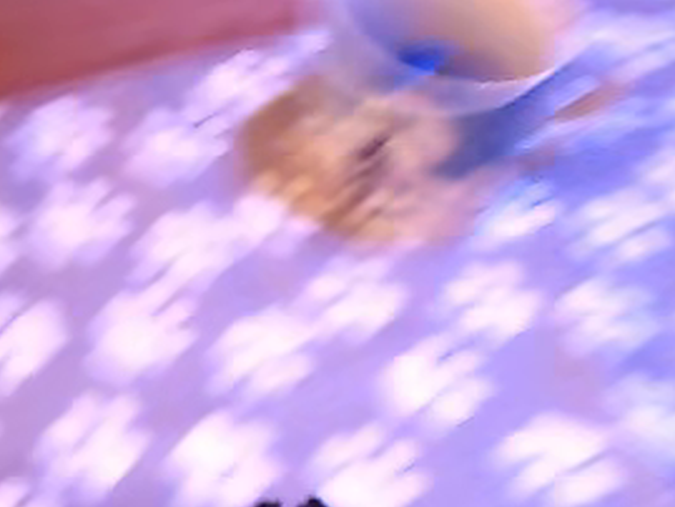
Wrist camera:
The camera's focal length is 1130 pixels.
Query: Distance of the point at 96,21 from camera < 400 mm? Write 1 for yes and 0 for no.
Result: 0
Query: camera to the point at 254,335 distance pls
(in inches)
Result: 15
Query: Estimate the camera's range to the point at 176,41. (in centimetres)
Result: 47
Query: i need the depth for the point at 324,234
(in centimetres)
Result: 41
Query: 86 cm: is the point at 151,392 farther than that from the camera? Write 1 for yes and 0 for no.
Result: 0
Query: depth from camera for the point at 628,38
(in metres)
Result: 0.50
